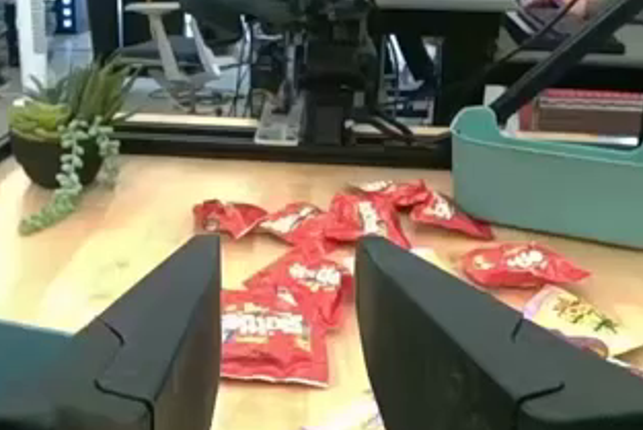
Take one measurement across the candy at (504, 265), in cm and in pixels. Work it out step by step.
Physical span ≈ 8.4 cm
Opposite edges: (463, 265), (576, 265)
Span in the image = 576 - 463 = 113 px
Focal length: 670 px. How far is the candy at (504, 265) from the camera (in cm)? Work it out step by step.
Depth = focal length × physical span / span in the image = 670 × 8.4 / 113 = 49.8 cm
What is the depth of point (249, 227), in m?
0.57
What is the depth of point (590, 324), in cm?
41.4
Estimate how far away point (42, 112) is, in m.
0.66
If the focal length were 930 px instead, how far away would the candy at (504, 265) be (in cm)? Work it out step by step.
Depth = focal length × physical span / span in the image = 930 × 8.4 / 113 = 69.1 cm
